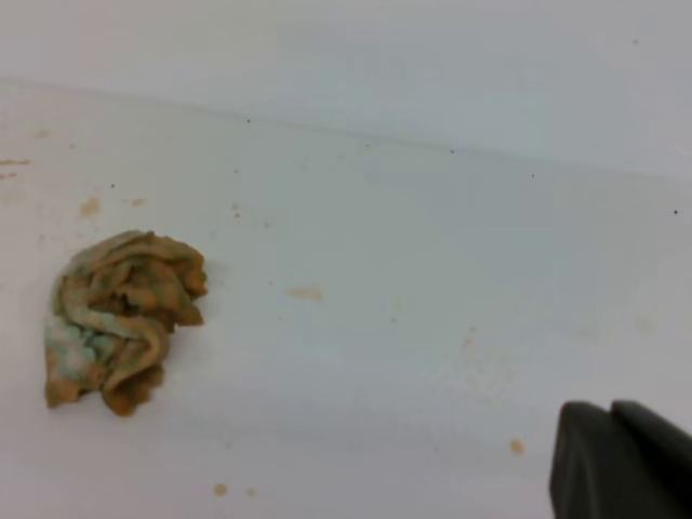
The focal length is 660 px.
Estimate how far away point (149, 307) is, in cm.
35.3
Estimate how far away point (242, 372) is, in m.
0.352
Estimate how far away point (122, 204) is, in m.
0.451
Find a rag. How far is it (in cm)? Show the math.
Location: (117, 320)
Endpoints: (48, 312), (174, 328)
Span in the image = √((174 − 48)² + (328 − 312)²) = 127 px
Physical span ≈ 6.6 cm
Distance from the camera = focal length × physical span ÷ span in the image = 660 × 6.6 ÷ 127 = 34.3 cm
